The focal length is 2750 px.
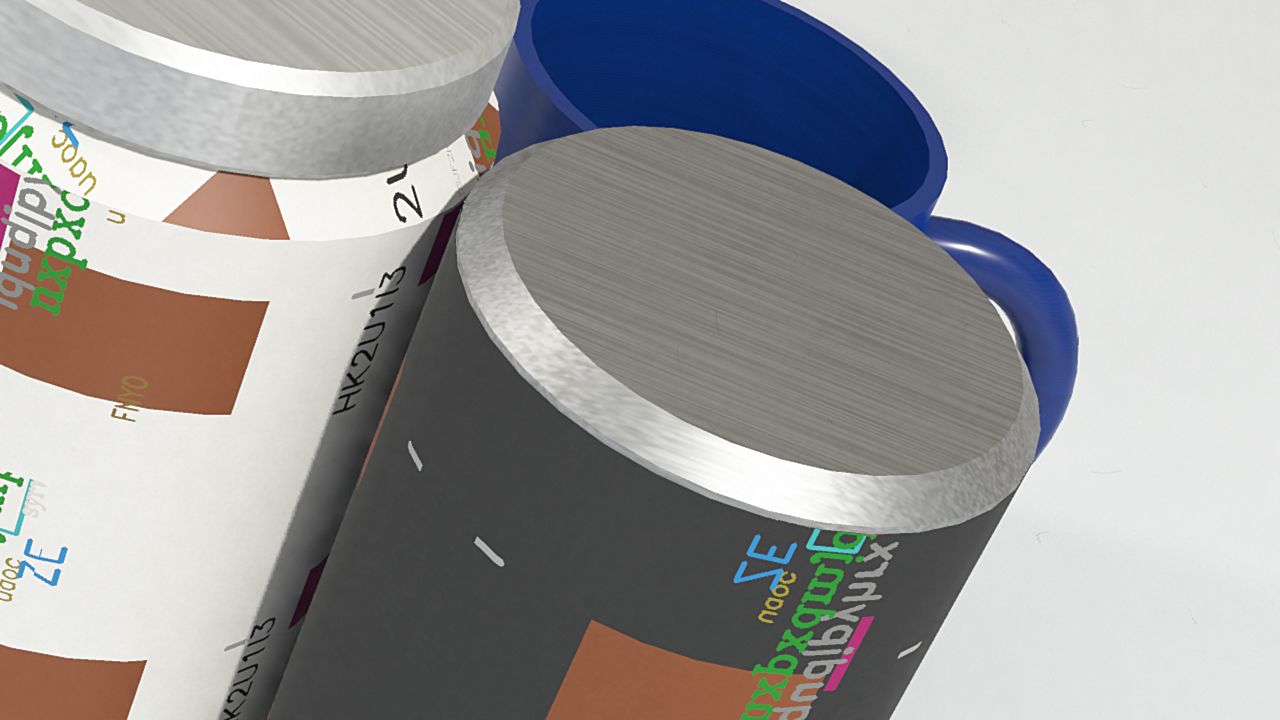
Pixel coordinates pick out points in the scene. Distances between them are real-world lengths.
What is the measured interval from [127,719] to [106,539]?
0.109 feet

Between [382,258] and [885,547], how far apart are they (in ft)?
0.23

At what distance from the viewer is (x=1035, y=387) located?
43.6 cm

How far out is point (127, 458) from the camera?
33.1cm

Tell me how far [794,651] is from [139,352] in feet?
0.28

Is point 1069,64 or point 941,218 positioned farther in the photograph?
point 1069,64

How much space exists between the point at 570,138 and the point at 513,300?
37mm

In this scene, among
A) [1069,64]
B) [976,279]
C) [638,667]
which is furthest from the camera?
[1069,64]

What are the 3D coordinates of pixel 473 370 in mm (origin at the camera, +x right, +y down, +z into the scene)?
(-19, 1, 309)

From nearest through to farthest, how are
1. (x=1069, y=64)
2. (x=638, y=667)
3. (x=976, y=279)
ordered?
1. (x=638, y=667)
2. (x=976, y=279)
3. (x=1069, y=64)

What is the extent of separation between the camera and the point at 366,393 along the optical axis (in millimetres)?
347

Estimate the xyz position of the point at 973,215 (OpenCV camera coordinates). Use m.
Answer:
(0.072, -0.031, 0.596)

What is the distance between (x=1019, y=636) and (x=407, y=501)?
0.18 metres

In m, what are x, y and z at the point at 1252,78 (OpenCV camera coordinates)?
(0.158, -0.072, 0.707)

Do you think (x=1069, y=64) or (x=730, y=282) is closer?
(x=730, y=282)

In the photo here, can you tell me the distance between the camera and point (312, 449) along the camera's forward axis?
0.34m

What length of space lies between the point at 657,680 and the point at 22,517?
8.3 centimetres

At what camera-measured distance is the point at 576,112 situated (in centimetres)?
38.8

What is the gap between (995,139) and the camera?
0.63 meters

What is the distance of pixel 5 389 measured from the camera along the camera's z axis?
0.33 meters

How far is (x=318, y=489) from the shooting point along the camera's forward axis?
1.157 feet

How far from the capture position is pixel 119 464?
1.088ft

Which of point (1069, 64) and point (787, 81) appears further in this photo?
point (1069, 64)
